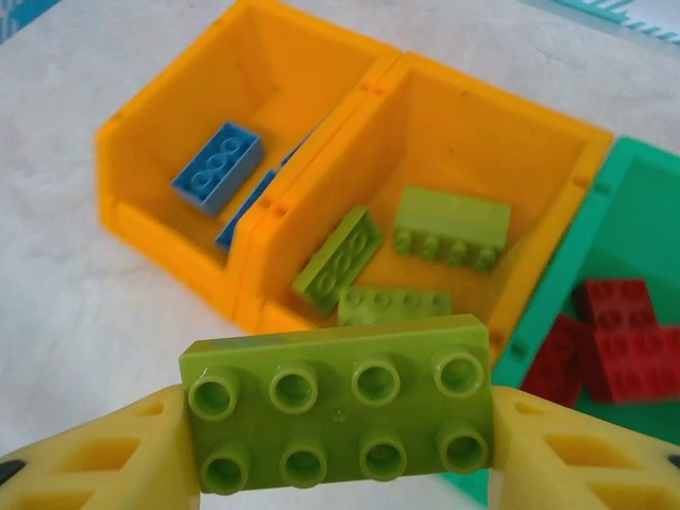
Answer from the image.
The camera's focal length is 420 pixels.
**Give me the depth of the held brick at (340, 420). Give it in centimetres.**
8.4 cm.

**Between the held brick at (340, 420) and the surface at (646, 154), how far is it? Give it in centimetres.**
20.1 cm.

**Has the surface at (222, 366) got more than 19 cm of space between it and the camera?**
No.

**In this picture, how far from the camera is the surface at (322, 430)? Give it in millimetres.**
84 mm.

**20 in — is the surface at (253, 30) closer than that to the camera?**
Yes.

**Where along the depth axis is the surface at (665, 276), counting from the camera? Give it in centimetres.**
24.1 cm.

